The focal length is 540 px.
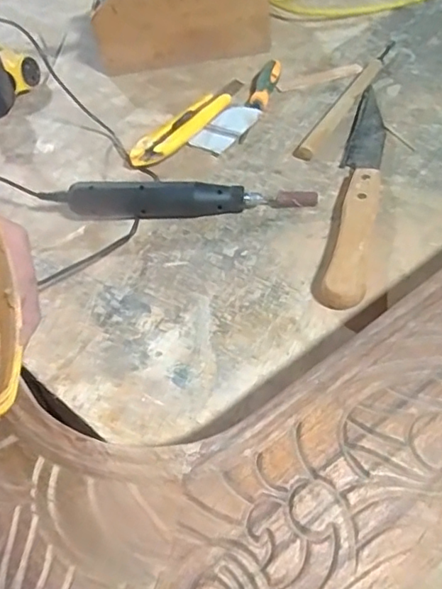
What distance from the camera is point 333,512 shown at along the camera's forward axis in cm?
23.7

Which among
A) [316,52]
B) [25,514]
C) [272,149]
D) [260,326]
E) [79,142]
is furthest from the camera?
[316,52]

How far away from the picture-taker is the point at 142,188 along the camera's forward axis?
438 millimetres

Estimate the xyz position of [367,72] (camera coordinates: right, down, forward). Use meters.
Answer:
(0.160, -0.242, 0.576)

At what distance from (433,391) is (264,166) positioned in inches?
11.16

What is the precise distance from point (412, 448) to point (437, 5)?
652 millimetres

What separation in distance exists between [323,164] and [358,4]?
1.212ft

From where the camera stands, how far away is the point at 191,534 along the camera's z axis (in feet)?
0.77

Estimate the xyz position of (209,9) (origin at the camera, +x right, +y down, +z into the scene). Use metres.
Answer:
(-0.011, -0.327, 0.619)

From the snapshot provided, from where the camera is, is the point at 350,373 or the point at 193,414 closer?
the point at 350,373

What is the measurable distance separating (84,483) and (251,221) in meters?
0.25

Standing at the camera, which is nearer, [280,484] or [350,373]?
[280,484]

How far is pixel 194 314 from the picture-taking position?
0.38 m

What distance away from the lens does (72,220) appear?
468 millimetres

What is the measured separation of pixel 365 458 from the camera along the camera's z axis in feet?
0.82

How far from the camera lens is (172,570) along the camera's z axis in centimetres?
23.0

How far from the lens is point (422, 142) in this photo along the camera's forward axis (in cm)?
48.2

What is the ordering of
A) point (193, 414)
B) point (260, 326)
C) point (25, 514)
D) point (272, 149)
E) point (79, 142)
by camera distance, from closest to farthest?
point (25, 514)
point (193, 414)
point (260, 326)
point (272, 149)
point (79, 142)

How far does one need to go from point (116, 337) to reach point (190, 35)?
0.43 meters

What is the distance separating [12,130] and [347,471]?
1.704 feet

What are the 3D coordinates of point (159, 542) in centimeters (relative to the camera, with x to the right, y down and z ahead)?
(-2.6, 10.8, 23.6)

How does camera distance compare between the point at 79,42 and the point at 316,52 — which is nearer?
the point at 316,52

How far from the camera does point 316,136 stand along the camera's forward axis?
0.49 metres
